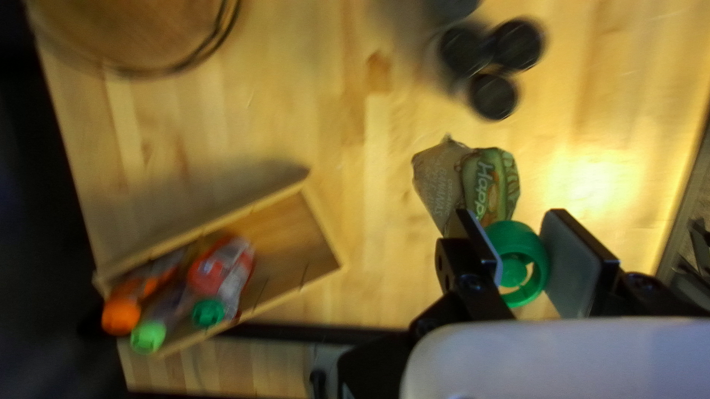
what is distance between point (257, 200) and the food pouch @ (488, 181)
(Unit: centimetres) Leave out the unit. 29.7
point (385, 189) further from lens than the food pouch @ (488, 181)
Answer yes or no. Yes.
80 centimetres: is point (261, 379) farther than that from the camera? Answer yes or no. No.
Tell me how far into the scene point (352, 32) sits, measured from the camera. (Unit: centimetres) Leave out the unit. 42.6
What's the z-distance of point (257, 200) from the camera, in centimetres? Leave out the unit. 43.7
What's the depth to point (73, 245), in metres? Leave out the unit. 0.697
